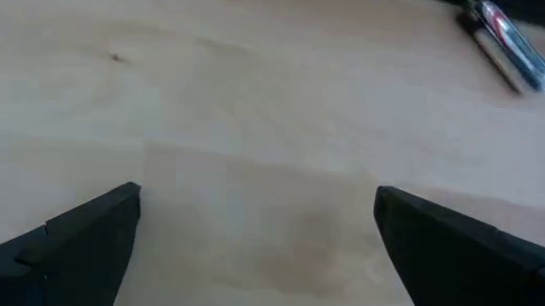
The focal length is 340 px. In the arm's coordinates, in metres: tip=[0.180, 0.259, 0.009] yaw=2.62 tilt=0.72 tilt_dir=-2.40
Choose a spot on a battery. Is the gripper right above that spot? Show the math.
Battery: at (509, 42)
Where the gripper would land: (256, 205)
Error right in the image ≈ 0.114 m
Error up in the image ≈ 0.074 m
Image right, in the arm's axes = (cos(yaw), sin(yaw)) = (cos(2.62), sin(2.62)) = (-0.867, 0.498)
Image up, in the arm's axes = (-sin(yaw), cos(yaw)) = (-0.498, -0.867)
Move = error right × image right + error up × image up = 0.114 × (-0.867, 0.498) + 0.074 × (-0.498, -0.867) = (-0.136, -0.007) m
Target = tip + move = (0.180, 0.259) + (-0.136, -0.007) = (0.044, 0.252) m
Distance to move = √((-0.136)² + (-0.007)²) = 0.136 m
Lined up (within 0.02 m)? 0.136 ≥ 0.02, so no
